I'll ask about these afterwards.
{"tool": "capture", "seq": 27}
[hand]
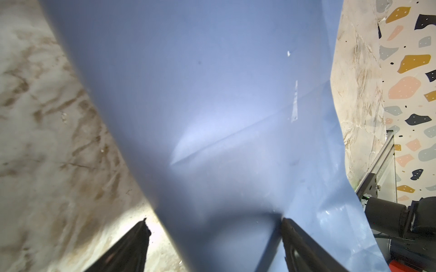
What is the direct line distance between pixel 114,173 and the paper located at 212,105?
Roughly 0.094 m

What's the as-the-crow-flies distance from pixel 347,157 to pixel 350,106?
Roughly 0.099 m

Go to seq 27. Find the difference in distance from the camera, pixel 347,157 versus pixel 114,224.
Roughly 0.203 m

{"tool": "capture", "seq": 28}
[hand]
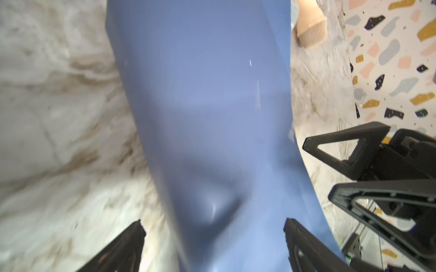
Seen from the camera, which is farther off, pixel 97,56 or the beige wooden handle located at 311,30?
The beige wooden handle located at 311,30

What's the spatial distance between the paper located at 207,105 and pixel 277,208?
Roughly 0.105 m

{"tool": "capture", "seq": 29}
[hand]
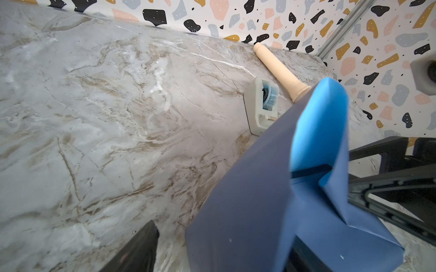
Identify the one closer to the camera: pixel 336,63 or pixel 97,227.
Pixel 97,227

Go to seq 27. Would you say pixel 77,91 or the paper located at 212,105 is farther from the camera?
Pixel 77,91

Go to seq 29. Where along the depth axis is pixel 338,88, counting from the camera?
Roughly 0.088 m

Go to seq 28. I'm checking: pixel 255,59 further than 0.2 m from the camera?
Nope

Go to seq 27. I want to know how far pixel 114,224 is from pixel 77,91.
Roughly 0.090 m

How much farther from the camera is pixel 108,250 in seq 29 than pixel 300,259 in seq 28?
0.088 m

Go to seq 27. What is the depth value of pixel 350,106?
Roughly 0.314 m

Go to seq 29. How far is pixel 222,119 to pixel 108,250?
Roughly 0.245 m

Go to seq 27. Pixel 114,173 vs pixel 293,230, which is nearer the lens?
Pixel 293,230

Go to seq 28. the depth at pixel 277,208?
Roughly 0.137 m

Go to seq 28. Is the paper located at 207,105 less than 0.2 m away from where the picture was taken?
Yep

